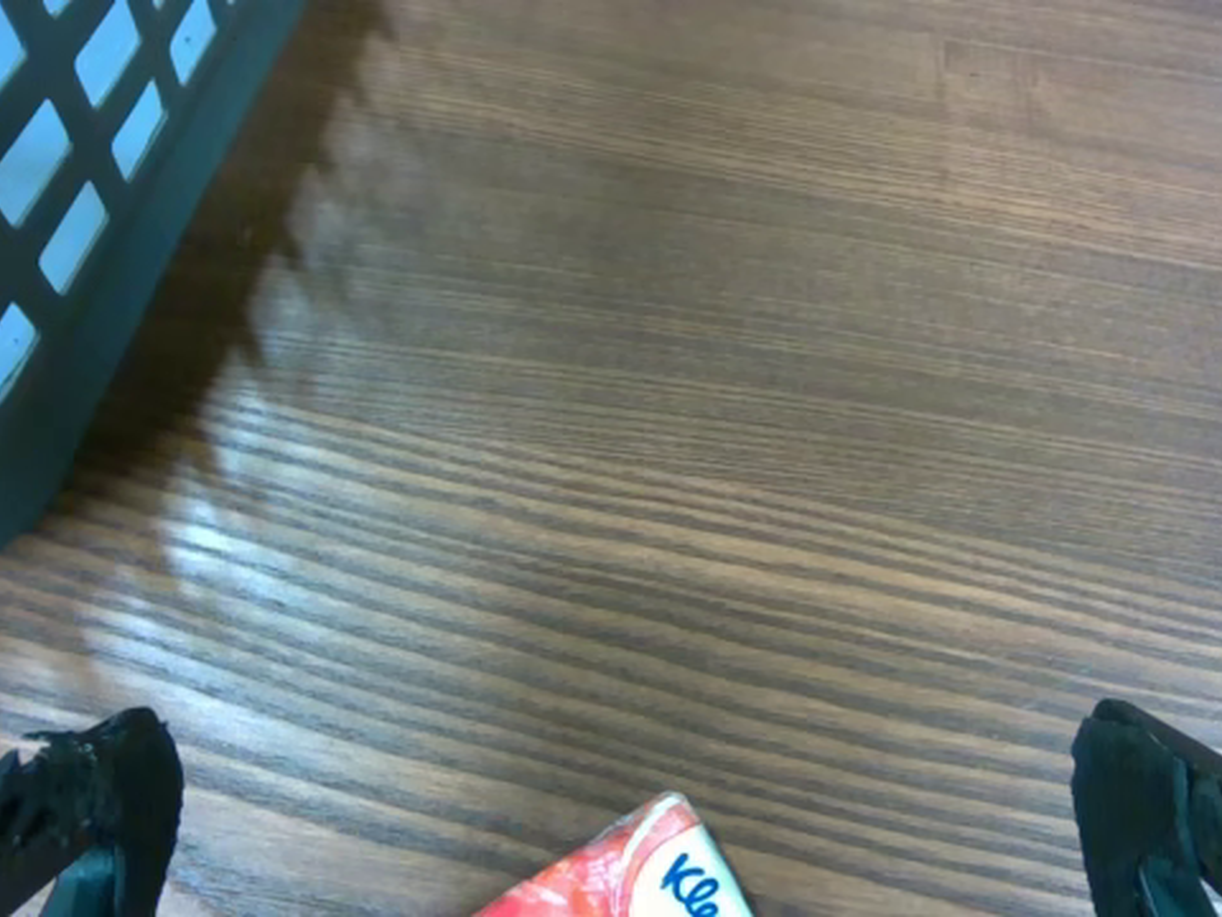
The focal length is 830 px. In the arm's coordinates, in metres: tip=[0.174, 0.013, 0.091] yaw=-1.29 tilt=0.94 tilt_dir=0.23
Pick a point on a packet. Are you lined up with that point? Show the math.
Packet: at (647, 869)
Going straight down, the gripper lands at: (605, 816)
Offset right in the picture ≈ 0.009 m
Offset up in the picture ≈ -0.010 m
Picture right, in the arm's axes = (cos(yaw), sin(yaw)) = (cos(-1.29), sin(-1.29)) = (0.277, -0.961)
Picture up, in the arm's axes = (-sin(yaw), cos(yaw)) = (0.961, 0.277)
Move = offset right · picture right + offset up · picture up = 0.009 · (0.277, -0.961) + (-0.010) · (0.961, 0.277) = (-0.007, -0.011) m
Goal = tip + move = (0.174, 0.013) + (-0.007, -0.011) = (0.167, 0.002) m
Length of the move = √((-0.007)² + (-0.011)²) = 0.013 m
Lined up (within 0.02 m)? 0.013 < 0.02, so yes
